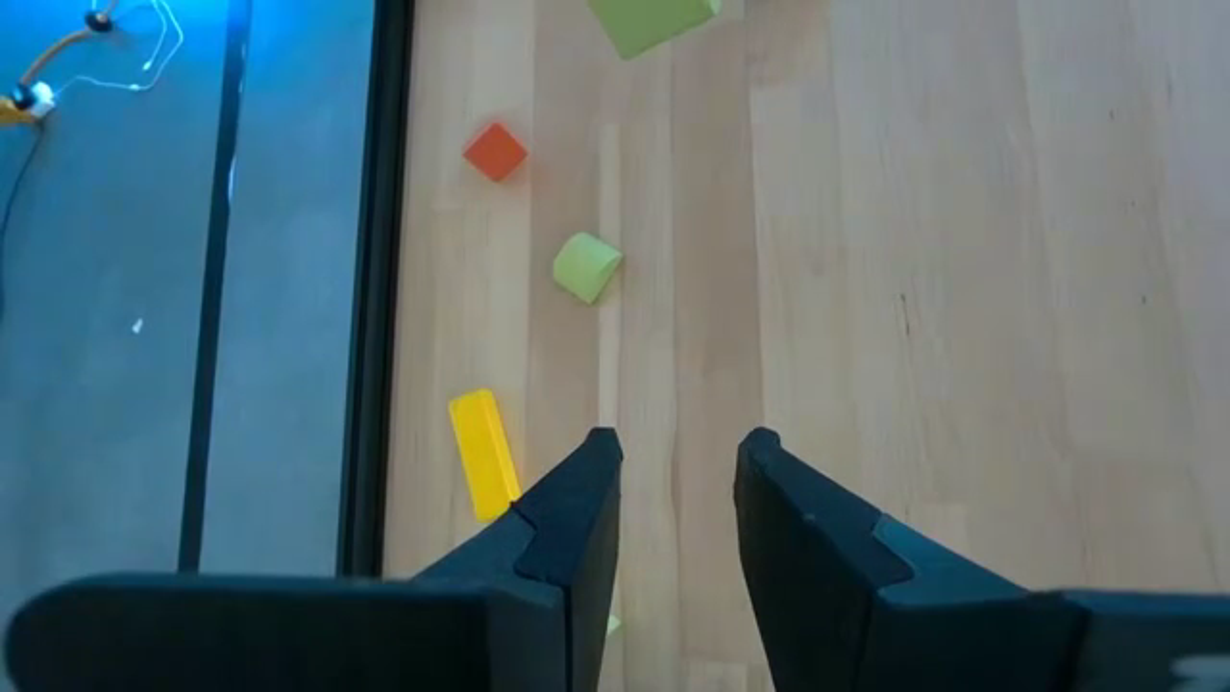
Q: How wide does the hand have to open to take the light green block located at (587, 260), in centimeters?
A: 3.4 cm
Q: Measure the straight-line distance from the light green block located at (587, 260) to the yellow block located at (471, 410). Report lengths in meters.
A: 0.115 m
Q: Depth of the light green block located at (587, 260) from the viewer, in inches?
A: 14.6 in
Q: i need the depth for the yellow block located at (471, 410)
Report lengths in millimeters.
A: 379 mm
